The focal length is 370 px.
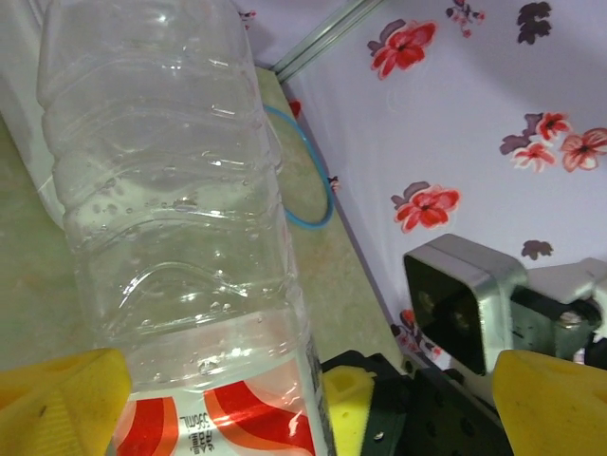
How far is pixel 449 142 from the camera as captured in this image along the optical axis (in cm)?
61.7

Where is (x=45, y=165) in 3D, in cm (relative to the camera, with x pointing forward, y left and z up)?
(27.7, 19.4, 4.6)

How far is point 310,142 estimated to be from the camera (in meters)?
0.739

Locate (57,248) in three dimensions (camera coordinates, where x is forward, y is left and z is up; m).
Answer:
(0.292, 0.194, -0.016)

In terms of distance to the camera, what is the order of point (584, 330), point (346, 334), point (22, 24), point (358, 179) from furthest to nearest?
point (358, 179), point (346, 334), point (22, 24), point (584, 330)

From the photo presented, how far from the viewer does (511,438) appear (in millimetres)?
87

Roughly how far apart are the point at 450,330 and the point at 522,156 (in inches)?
21.01

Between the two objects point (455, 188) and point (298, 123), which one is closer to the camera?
point (455, 188)

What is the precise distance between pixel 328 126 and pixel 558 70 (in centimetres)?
37.2

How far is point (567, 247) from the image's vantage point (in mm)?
557

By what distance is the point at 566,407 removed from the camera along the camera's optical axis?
6.6 cm

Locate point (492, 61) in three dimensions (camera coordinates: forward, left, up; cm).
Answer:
(56.8, -29.1, 25.6)

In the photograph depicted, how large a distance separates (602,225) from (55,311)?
0.669 metres

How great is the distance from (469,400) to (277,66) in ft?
2.307

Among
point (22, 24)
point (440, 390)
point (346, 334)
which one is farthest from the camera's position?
point (346, 334)

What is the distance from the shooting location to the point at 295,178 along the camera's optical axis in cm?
61.4

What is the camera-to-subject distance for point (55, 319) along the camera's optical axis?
27.2 centimetres

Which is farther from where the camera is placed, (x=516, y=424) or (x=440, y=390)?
(x=440, y=390)

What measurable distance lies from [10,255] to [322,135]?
1.855 feet

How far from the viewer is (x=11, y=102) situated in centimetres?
28.0

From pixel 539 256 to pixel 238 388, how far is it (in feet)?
2.023

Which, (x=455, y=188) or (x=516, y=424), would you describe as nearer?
(x=516, y=424)

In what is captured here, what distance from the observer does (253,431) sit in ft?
0.314
